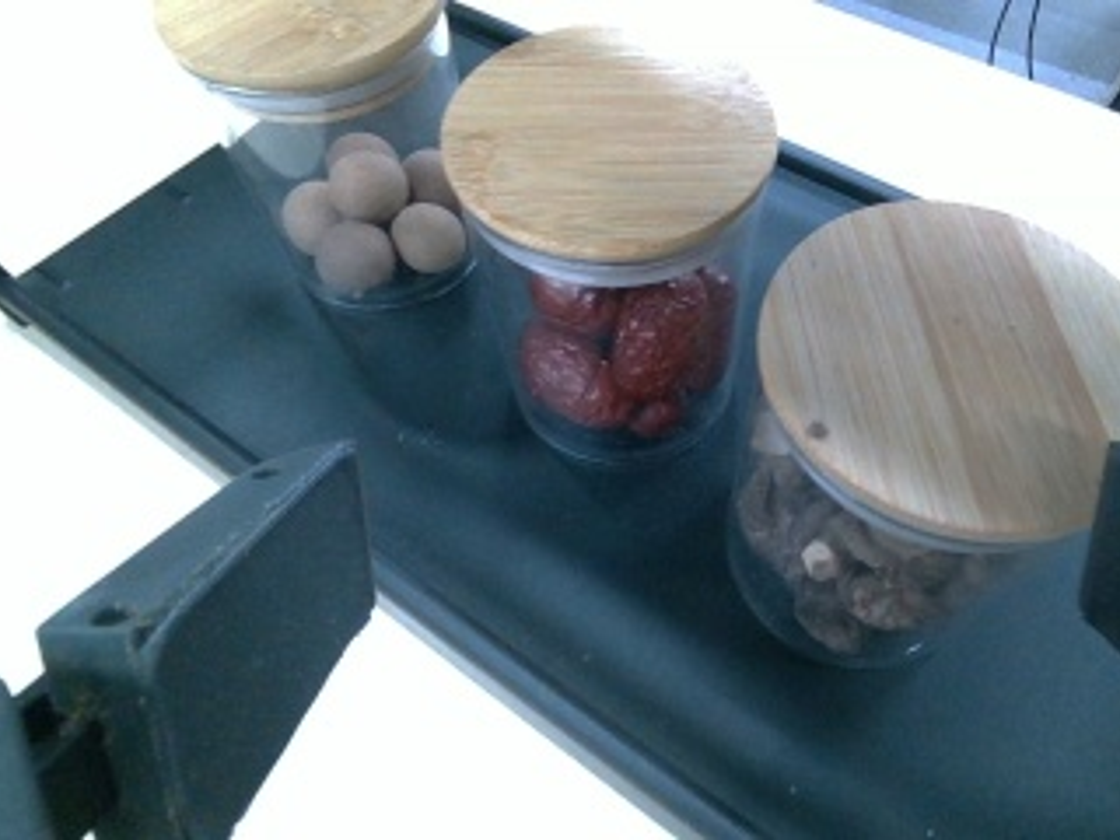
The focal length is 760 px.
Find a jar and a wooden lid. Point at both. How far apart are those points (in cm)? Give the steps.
Jar: pixel (610, 138), depth: about 14.9 cm
Wooden lid: pixel (964, 358), depth: about 12.5 cm
Gap across the image: about 7.5 cm
Depth gap = 14.9 - 12.5 = 2.4 cm
Total distance = sqrt(gap across the image^2 + depth gap^2) = sqrt(7.5^2 + 2.4^2) = 7.9 cm
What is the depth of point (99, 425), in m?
0.225
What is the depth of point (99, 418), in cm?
22.7
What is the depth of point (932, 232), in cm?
13.9
